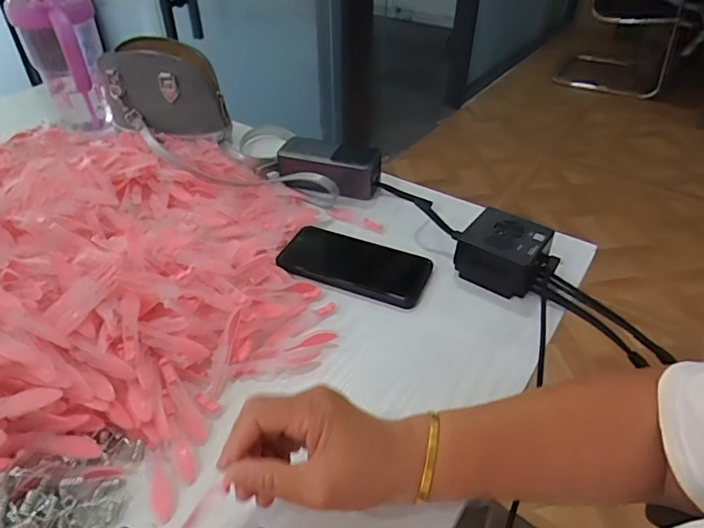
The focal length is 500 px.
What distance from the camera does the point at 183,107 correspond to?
2.316 feet

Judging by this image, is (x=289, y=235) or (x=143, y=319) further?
(x=289, y=235)

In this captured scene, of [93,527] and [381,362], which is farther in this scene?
[381,362]

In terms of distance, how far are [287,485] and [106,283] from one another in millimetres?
251

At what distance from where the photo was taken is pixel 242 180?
2.050ft

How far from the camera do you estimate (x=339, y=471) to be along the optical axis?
11.39 inches

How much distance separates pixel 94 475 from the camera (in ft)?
1.161

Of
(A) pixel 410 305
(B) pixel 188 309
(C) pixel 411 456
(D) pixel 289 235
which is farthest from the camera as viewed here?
(D) pixel 289 235

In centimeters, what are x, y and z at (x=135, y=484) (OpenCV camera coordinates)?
(-15.6, 15.8, 35.8)

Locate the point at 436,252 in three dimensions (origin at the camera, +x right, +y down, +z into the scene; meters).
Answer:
(0.096, -0.013, 0.565)

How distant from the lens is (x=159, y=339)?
16.25 inches

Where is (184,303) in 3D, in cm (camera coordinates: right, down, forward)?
(-14.8, 3.5, 44.0)

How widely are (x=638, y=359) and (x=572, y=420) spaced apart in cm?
16.7

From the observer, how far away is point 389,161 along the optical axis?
2.595 meters

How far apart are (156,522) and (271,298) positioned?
20.8 cm

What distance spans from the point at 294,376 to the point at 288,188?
0.933 ft

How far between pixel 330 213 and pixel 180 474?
0.352 metres

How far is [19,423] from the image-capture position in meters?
0.355

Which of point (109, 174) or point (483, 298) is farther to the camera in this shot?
point (109, 174)

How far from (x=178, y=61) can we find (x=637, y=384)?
0.646m

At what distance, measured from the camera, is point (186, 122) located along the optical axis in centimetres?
72.0

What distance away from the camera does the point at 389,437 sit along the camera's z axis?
0.316 meters

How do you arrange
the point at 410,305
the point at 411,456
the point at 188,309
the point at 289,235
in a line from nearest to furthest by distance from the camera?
the point at 411,456 < the point at 188,309 < the point at 410,305 < the point at 289,235
